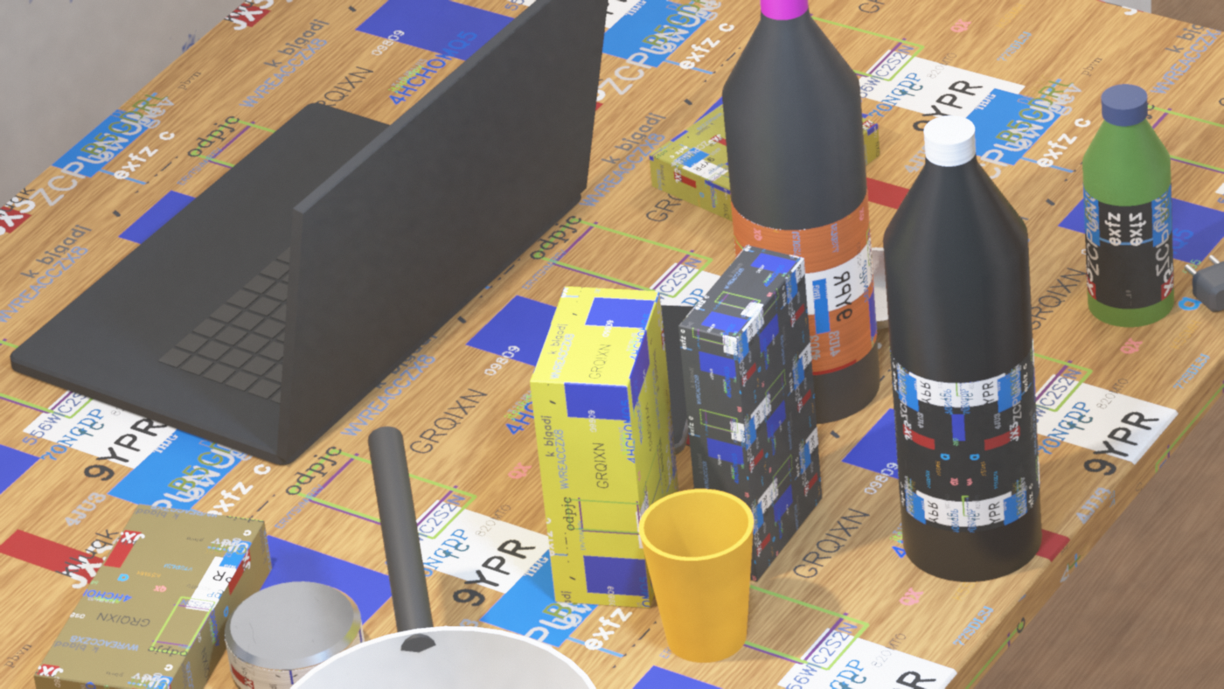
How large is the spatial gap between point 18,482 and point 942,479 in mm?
630

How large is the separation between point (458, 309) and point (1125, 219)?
46.1 centimetres

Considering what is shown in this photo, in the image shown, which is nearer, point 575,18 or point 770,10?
point 770,10

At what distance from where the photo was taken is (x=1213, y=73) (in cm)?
371.7

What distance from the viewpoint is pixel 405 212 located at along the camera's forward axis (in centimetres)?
341.1

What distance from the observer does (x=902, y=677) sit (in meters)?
3.209

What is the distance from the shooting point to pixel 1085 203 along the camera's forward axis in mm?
3449

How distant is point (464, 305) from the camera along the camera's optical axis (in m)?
3.561

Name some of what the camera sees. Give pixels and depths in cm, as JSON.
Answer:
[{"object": "can", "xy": [289, 633], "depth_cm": 323.8}]

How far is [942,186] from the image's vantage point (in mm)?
3135

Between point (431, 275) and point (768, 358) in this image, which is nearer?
point (768, 358)

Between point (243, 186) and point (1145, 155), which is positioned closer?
point (1145, 155)

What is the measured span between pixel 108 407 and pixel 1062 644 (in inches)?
50.81

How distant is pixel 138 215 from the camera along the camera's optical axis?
368.7 centimetres

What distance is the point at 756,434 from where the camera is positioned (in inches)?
127.70

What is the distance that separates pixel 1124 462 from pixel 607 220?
0.457 metres

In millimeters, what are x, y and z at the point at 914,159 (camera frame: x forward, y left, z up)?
(3662, -211, 129)

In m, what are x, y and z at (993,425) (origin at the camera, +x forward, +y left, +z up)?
(3.209, -0.233, -0.049)
